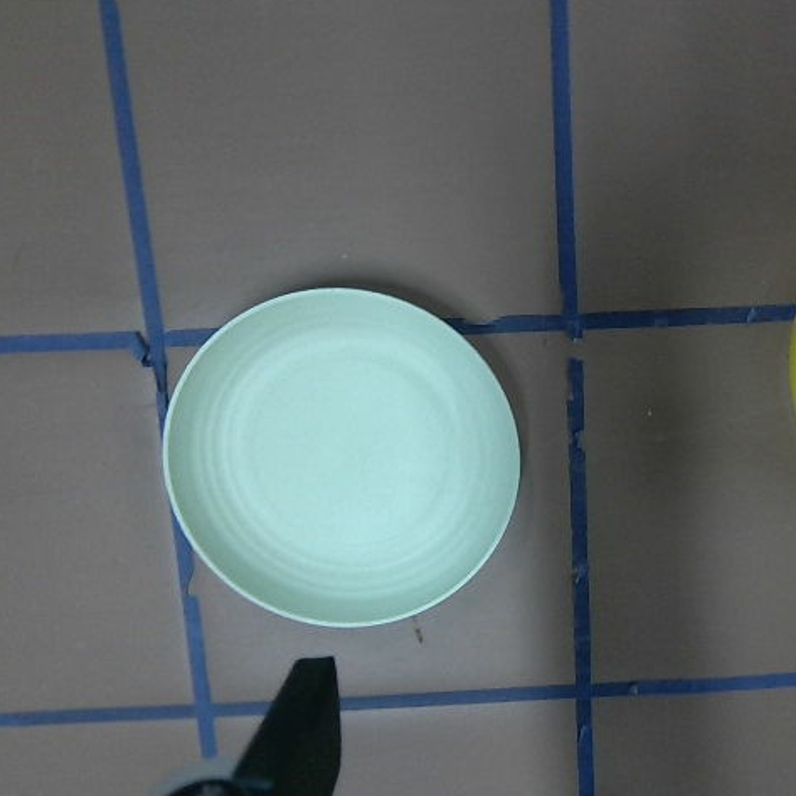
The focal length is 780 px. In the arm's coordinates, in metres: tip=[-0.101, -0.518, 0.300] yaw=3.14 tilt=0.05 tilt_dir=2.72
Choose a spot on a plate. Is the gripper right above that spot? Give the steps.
Plate: at (344, 458)
Spot straight below the gripper: (513, 430)
Gap right in the image ≈ -0.100 m
Gap up in the image ≈ -0.018 m
Image right, in the arm's axes = (cos(yaw), sin(yaw)) = (cos(3.14), sin(3.14)) = (-1.000, 0.002)
Image up, in the arm's axes = (-sin(yaw), cos(yaw)) = (-0.002, -1.000)
Move = gap right × image right + gap up × image up = -0.100 × (-1.000, 0.002) + (-0.018) × (-0.002, -1.000) = (0.100, 0.018) m
Target = tip + move = (-0.101, -0.518) + (0.100, 0.018) = (-0.001, -0.500) m
Length of the move = √(0.100² + 0.018²) = 0.102 m
Lined up (within 0.02 m)? 0.102 ≥ 0.02, so no
